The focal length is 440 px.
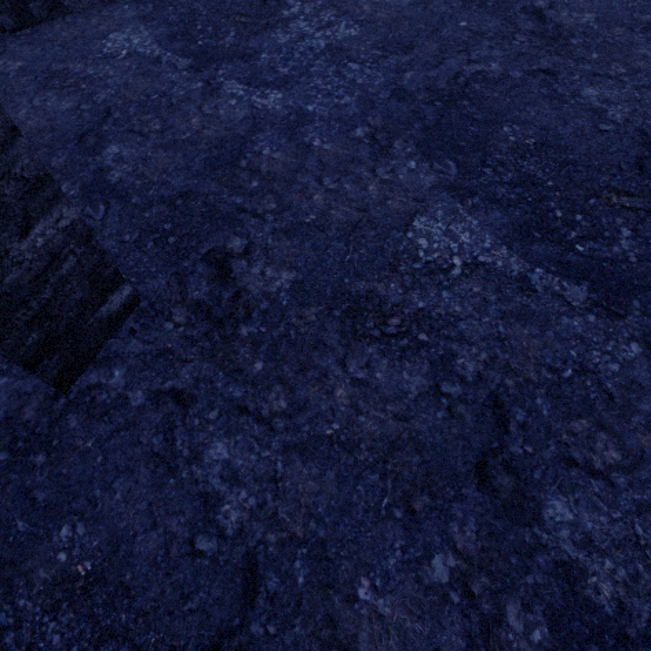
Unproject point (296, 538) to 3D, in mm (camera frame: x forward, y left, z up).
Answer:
(1805, 122, -859)

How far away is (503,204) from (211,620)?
8.27 feet

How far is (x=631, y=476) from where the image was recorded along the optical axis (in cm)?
190

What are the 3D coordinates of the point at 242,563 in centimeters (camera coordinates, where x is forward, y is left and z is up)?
(177, 33, -94)

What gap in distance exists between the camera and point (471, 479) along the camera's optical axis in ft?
6.25

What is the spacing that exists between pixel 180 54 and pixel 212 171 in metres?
1.48

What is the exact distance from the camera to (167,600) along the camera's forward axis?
67.2 inches

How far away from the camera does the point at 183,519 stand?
1.84 metres

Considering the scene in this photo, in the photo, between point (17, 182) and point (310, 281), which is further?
point (310, 281)

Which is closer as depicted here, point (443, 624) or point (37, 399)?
point (443, 624)

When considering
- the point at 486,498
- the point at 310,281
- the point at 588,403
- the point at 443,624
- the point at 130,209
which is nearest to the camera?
the point at 443,624

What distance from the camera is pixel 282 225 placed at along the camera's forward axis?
2598 mm

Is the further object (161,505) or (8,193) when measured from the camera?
(161,505)

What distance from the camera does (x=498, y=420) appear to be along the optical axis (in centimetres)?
202

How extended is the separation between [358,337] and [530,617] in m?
1.27

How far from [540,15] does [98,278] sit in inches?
154

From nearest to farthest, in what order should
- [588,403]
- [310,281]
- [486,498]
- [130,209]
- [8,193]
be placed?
[8,193]
[486,498]
[588,403]
[310,281]
[130,209]

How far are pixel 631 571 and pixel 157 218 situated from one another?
2.84 m

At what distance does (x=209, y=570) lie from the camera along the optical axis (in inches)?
69.1

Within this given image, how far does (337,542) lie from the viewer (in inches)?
70.8

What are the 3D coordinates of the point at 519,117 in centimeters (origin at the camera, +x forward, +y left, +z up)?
(298, -128, 139)

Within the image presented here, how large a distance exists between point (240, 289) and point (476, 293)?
1.25 m

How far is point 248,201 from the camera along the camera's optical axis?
8.85 ft
